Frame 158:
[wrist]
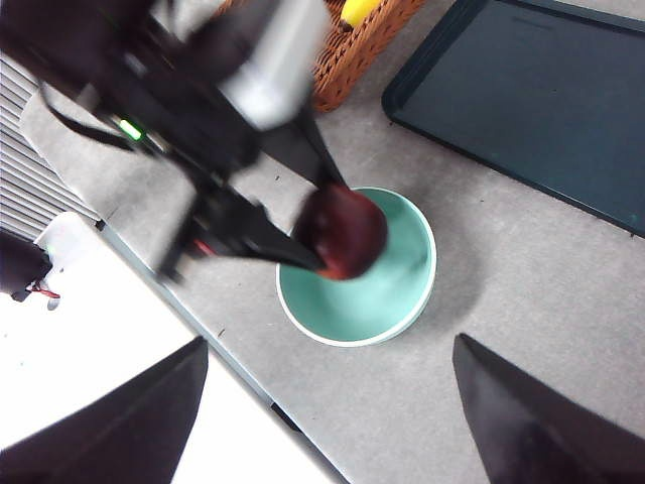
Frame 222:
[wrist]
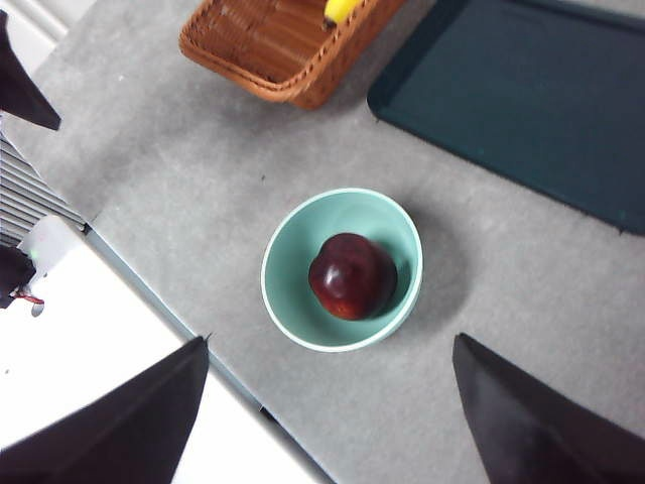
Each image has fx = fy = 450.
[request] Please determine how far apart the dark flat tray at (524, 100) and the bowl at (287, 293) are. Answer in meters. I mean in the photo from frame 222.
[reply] Approx. 0.243 meters.
